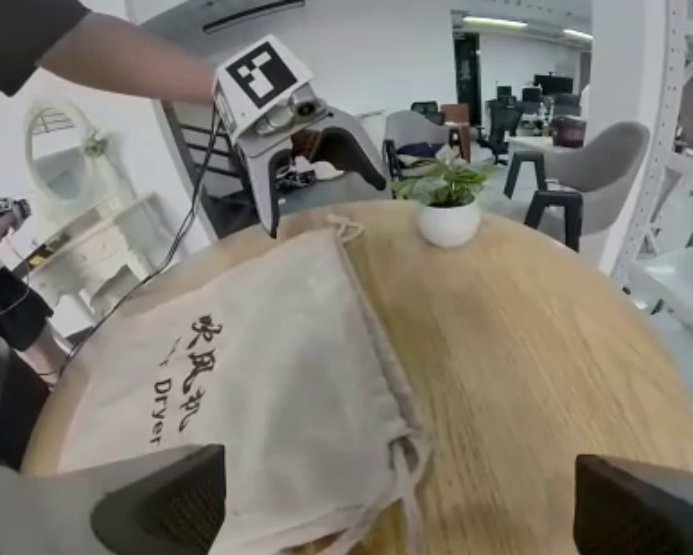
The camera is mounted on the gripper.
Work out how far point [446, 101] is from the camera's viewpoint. 351.2 centimetres.
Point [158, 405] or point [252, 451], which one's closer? Point [252, 451].
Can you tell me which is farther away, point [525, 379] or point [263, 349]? Point [263, 349].
